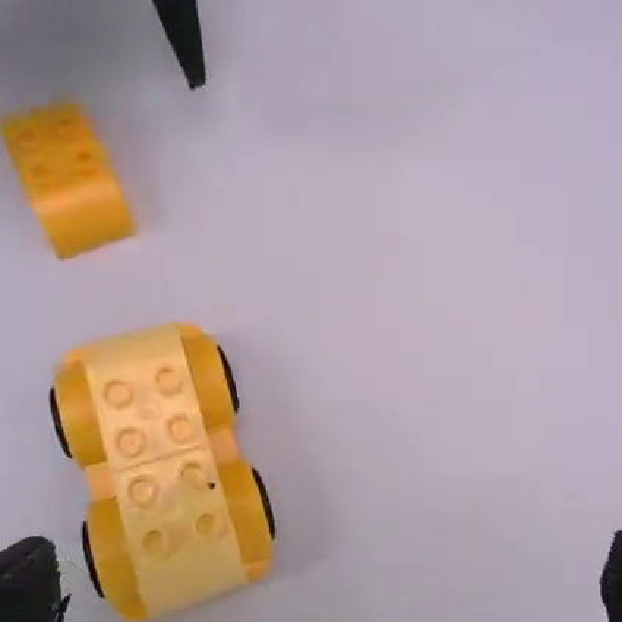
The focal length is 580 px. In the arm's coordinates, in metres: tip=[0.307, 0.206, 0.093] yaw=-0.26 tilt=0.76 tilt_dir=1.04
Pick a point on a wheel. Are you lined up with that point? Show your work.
Wheel: pixel (259, 482)
Spot straight below the gripper: (262, 544)
Offset right in the image: about 0.000 m
Offset up in the image: about 0.021 m
Image right, in the arm's axes = (cos(yaw), sin(yaw)) = (cos(-0.26), sin(-0.26)) = (0.966, -0.257)
Image up, in the arm's axes = (-sin(yaw), cos(yaw)) = (0.257, 0.966)
Move = offset right * image right + offset up * image up = 0.000 * (0.966, -0.257) + 0.021 * (0.257, 0.966) = (0.005, 0.020) m
New position = tip + move = (0.307, 0.206) + (0.005, 0.020) = (0.312, 0.226) m
Length of the move = sqrt(0.005^2 + 0.020^2) = 0.021 m
Lined up (within 0.02 m)? 0.021 >= 0.02, so no
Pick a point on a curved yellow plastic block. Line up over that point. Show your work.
Curved yellow plastic block: pixel (68, 177)
Spot straight below the gripper: (262, 544)
Offset right in the image: about -0.075 m
Offset up in the image: about 0.131 m
Image right, in the arm's axes = (cos(yaw), sin(yaw)) = (cos(-0.26), sin(-0.26)) = (0.966, -0.257)
Image up, in the arm's axes = (-sin(yaw), cos(yaw)) = (0.257, 0.966)
Move = offset right * image right + offset up * image up = -0.075 * (0.966, -0.257) + 0.131 * (0.257, 0.966) = (-0.039, 0.146) m
New position = tip + move = (0.307, 0.206) + (-0.039, 0.146) = (0.268, 0.352) m
Length of the move = sqrt((-0.039)^2 + 0.146^2) = 0.151 m
Lined up to begin with (within 0.02 m)? 0.151 >= 0.02, so no
